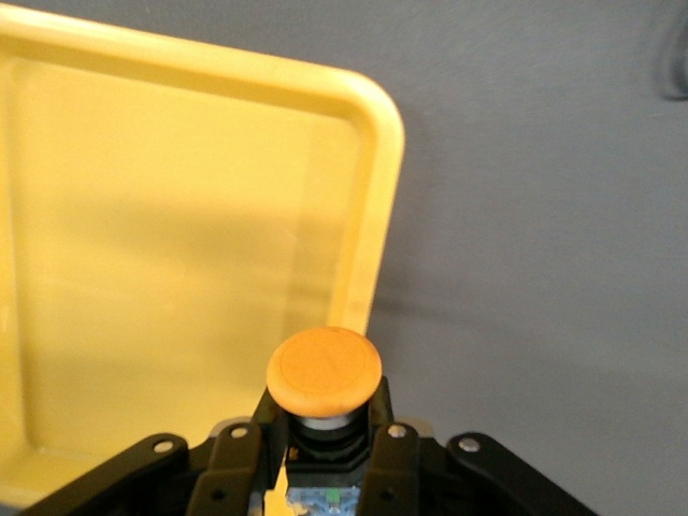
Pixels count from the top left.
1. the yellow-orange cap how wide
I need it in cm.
Probably around 3.8 cm.
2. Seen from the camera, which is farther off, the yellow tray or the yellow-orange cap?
The farther one is the yellow tray.
